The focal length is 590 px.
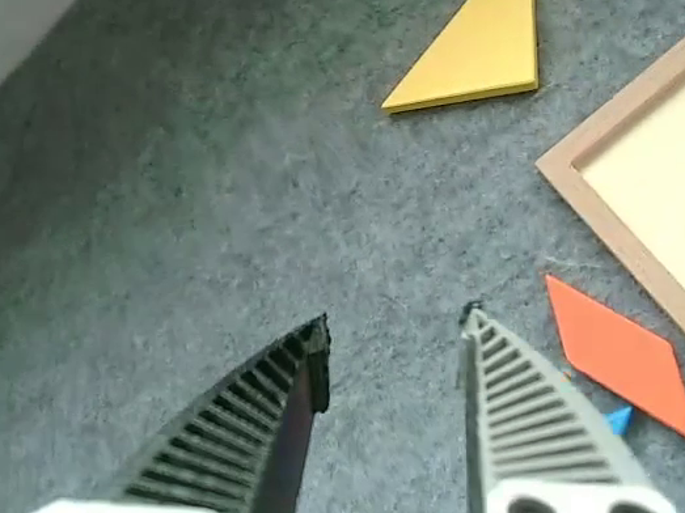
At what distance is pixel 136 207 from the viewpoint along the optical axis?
1.116 ft

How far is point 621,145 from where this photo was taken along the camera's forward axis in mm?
225

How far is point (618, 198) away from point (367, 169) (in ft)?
0.358

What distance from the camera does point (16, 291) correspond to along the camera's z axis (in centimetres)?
37.9

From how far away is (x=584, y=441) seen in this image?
8.7cm

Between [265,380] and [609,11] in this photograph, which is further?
[609,11]

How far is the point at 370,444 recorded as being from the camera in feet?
0.857

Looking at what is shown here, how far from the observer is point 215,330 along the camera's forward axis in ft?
1.002

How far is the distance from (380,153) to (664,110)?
117 millimetres

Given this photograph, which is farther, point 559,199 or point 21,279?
point 21,279

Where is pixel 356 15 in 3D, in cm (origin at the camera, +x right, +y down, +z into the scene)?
(0.7, -11.9, 29.0)

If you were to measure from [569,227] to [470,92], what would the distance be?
70 millimetres

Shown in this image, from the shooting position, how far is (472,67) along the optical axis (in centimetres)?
25.0

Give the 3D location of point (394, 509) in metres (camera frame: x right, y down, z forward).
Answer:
(0.022, 0.108, 0.253)

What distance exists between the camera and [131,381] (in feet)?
1.074

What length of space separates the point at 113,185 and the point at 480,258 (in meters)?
0.222

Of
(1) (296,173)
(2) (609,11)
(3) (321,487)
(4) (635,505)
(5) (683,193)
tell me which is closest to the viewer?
(4) (635,505)
